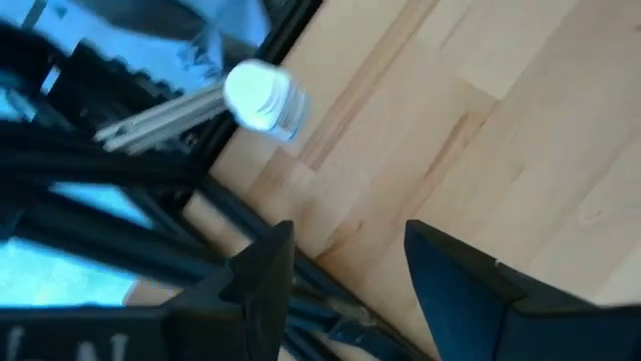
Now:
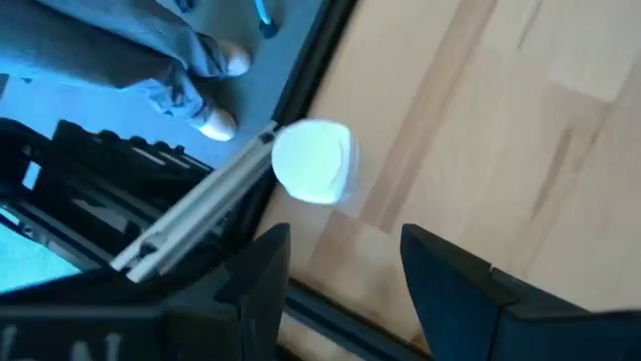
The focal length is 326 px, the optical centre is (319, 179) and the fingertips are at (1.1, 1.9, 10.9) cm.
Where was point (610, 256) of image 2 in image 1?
[470, 214]
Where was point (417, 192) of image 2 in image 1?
[344, 142]
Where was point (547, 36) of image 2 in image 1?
[464, 43]
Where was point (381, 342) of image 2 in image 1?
[299, 261]
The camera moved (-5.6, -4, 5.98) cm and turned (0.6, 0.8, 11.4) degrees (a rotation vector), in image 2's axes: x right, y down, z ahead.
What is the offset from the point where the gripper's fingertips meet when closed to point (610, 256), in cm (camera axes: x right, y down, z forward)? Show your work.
Same point in image 1: (470, 214)
Lens distortion: small
Without the rotation = (470, 214) rotated by (-0.6, -0.8, -11.4) degrees = (469, 187)
Parallax in x = 469 − 610 = -141 px
Pixels from centre = 469 − 319 = 150 px
Depth = (focal length × move right − pixels from centre × move ahead) / parallax = (326 × (-5.6) − 150 × 5.98) / (-141) = (-1825.6 − 897) / (-141) = -2722.6 / (-141) = 19.3 cm
Right of the camera ≈ 17.5 cm
Down from the camera ≈ 4.6 cm
Offset = (right, down, depth) − fingertips = (17.5, 4.6, 19.3) − (1.1, 1.9, 10.9) = (16.4, 2.7, 8.4) cm
Between the fingers? no
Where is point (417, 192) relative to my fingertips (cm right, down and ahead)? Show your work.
Same point in image 1: (344, 142)
Lens distortion: small
Without the rotation = (344, 142) rotated by (-0.6, -0.8, -11.4) degrees = (332, 142)
Parallax in x = 332 − 417 = -85 px
Pixels from centre = 332 − 319 = 13 px
Depth = (focal length × move right − pixels from centre × move ahead) / parallax = (326 × (-5.6) − 13 × 5.98) / (-85) = (-1825.6 − 77.74) / (-85) = -1903.34 / (-85) = 22.4 cm
Right of the camera = (x − centre x) × depth / focal length = (417 − 319) × 22.4 / 326 = 6.7 cm
Down from the camera = (y − centre y) × depth / focal length = (192 − 179) × 22.4 / 326 = 0.9 cm
Offset = (right, down, depth) − fingertips = (6.7, 0.9, 22.4) − (1.1, 1.9, 10.9) = (5.6, -1.0, 11.5) cm
Between the fingers? no
